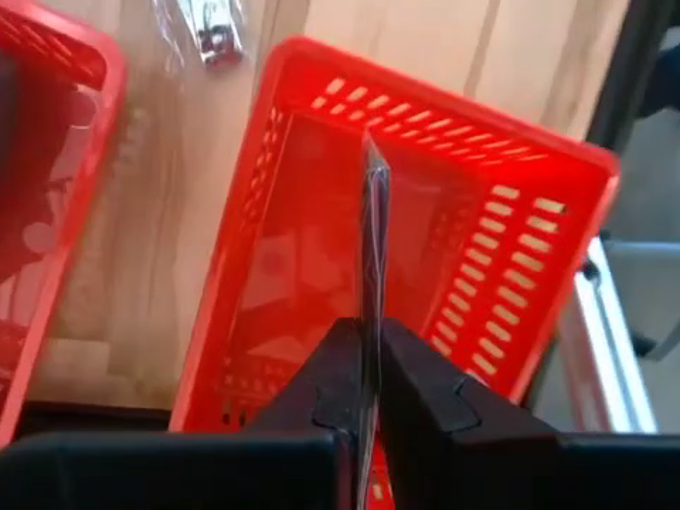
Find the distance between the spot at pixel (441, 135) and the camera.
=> About 160 mm.
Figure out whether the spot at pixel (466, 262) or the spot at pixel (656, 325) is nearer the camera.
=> The spot at pixel (466, 262).
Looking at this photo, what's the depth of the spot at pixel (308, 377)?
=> About 73 mm.
